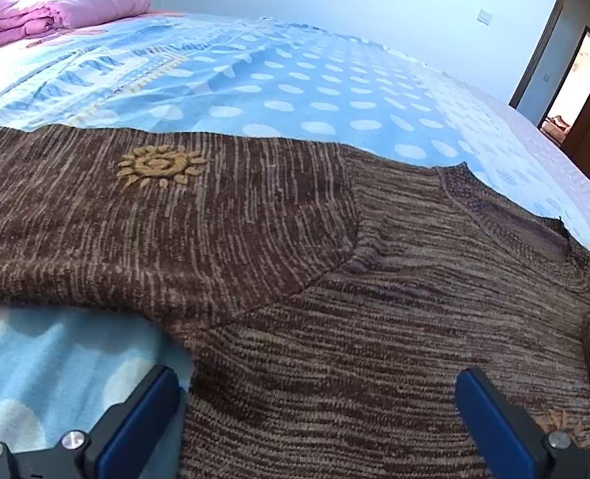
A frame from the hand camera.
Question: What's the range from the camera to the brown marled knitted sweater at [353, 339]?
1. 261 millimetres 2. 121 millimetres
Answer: 2

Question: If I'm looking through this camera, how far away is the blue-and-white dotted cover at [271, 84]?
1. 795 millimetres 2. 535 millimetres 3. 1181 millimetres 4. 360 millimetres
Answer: 4

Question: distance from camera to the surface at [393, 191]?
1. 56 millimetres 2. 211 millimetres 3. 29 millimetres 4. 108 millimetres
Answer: 2

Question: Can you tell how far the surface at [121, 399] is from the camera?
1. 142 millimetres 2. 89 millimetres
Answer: 2

